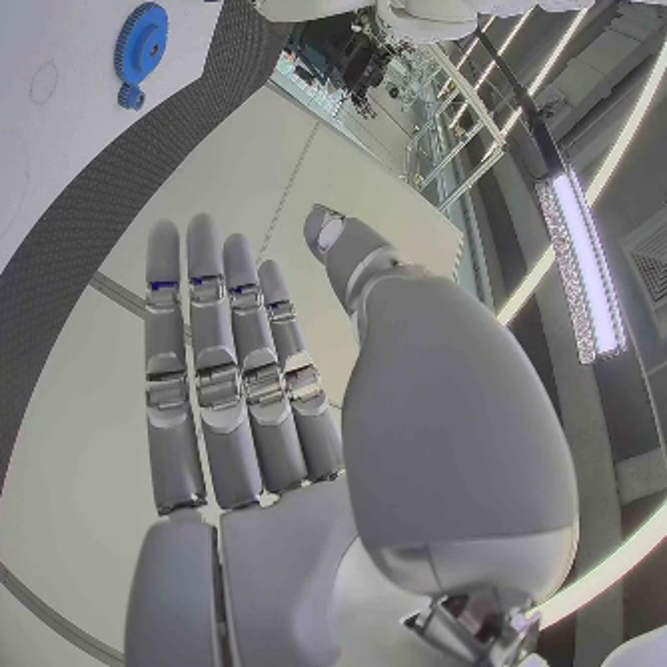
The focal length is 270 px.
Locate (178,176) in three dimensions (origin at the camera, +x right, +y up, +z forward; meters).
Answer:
(-0.753, 0.587, 1.105)

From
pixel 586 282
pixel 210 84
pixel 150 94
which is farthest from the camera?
pixel 586 282

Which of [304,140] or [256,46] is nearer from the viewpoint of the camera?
[256,46]

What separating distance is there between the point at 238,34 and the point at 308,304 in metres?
1.080

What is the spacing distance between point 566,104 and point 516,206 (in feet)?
4.969

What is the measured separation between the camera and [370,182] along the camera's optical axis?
1303 mm

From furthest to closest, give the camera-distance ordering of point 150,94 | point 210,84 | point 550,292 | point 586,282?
1. point 550,292
2. point 586,282
3. point 210,84
4. point 150,94

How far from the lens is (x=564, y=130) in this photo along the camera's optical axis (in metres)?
2.197

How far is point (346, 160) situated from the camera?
1.257 metres

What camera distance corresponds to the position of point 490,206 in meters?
2.579

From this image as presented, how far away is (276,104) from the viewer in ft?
3.732

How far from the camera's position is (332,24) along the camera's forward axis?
3.948 ft

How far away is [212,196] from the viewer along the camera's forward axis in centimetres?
116.1

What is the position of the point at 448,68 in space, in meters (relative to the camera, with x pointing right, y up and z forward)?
(0.556, 1.069, 1.026)

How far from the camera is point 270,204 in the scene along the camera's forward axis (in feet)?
4.026

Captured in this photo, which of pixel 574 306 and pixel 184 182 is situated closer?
pixel 574 306

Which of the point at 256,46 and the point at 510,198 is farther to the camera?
the point at 510,198

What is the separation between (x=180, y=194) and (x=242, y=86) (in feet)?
2.847

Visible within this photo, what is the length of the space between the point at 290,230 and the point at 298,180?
201mm

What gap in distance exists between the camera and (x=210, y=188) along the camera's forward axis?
115.3cm

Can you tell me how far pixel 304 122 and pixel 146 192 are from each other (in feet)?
3.585

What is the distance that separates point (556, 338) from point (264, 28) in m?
2.502

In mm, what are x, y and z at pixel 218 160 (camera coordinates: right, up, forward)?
(-560, 650, 1136)
